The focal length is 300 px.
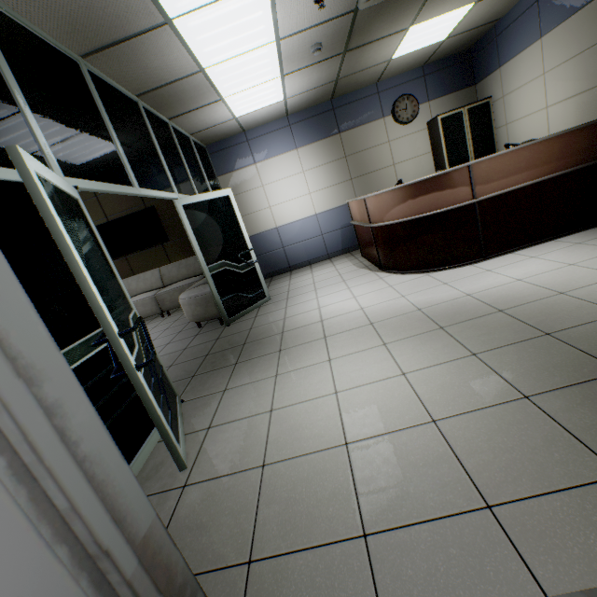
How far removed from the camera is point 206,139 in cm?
630

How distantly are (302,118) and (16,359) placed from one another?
7.26 metres

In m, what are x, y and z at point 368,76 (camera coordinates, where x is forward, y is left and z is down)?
(5.86, -1.38, -4.35)

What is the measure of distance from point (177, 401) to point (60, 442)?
86.4 inches

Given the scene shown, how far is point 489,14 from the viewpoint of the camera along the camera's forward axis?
16.1 ft

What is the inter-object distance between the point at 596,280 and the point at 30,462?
11.8 feet

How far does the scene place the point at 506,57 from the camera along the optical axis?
17.6 ft

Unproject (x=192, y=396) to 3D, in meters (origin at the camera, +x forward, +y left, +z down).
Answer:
(2.82, 1.00, 0.93)

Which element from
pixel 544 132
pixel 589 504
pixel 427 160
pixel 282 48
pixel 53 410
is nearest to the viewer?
pixel 53 410

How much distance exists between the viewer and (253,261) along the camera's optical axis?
16.7 feet

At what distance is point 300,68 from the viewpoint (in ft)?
15.1

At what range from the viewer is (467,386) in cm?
182

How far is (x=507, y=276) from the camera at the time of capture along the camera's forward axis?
3.12 meters

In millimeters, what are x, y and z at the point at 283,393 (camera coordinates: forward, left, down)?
(2391, 123, 758)

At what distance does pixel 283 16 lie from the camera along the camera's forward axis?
325cm

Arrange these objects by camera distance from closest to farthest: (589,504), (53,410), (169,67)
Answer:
(53,410) < (589,504) < (169,67)

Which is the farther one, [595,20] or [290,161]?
[290,161]

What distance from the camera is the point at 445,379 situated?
1.94 meters

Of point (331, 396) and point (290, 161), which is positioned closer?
point (331, 396)

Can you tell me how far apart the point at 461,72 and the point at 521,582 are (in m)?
8.28

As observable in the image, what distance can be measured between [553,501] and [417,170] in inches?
277

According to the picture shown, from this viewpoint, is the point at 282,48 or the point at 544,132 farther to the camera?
the point at 544,132

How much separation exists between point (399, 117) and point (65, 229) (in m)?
6.95
